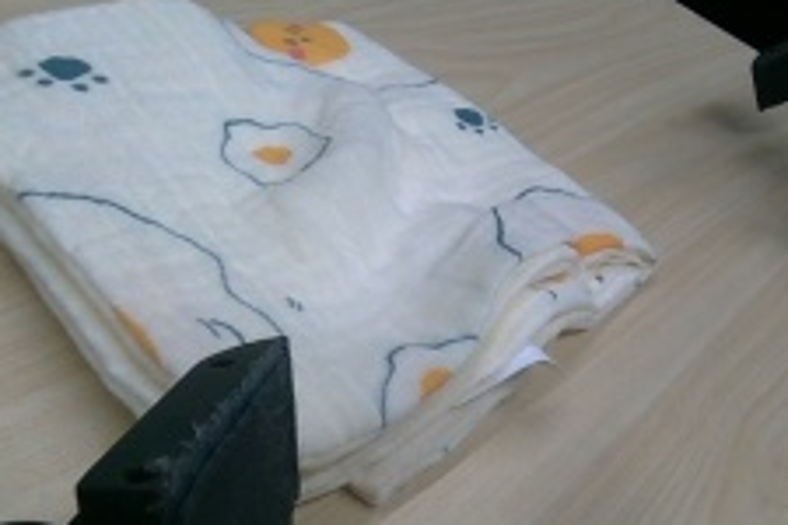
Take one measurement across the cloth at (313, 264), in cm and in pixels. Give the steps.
Actual size ≈ 14.9 cm
Opposite edges: (1, 28), (498, 404)
Size in pixels = √((498 − 1)² + (404 − 28)²) = 623 px
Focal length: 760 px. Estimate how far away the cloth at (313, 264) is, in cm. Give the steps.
Distance = focal length × actual size / size in pixels = 760 × 14.9 / 623 = 18.2 cm
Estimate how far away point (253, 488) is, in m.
0.08
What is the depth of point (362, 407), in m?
0.14
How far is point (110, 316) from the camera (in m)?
0.14
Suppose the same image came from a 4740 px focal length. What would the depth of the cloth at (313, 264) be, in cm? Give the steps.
Distance = focal length × actual size / size in pixels = 4740 × 14.9 / 623 = 113.4 cm
